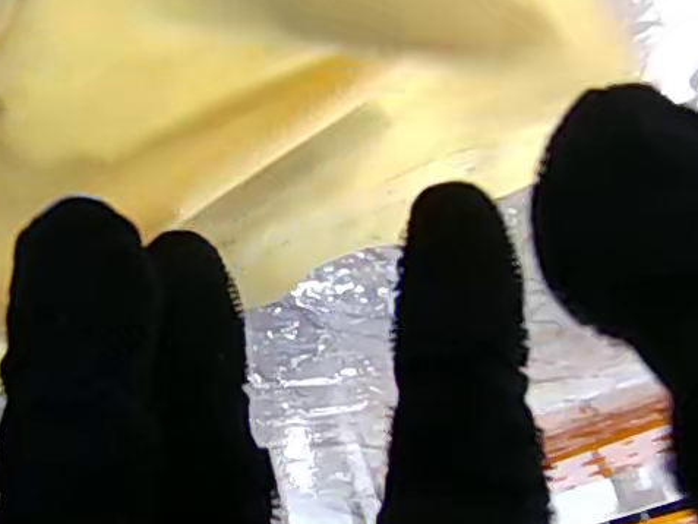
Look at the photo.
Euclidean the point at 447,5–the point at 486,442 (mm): 65
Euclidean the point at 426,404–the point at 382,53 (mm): 54
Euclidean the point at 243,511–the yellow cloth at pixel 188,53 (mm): 65
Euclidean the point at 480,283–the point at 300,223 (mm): 50
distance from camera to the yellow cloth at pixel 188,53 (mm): 114
